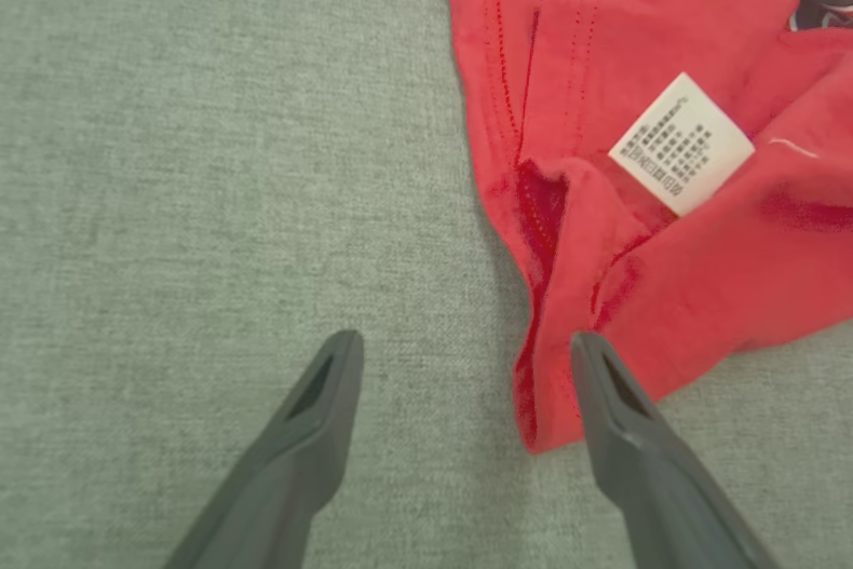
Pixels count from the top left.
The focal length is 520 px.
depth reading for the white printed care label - 133 millimeters
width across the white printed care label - 28 millimeters
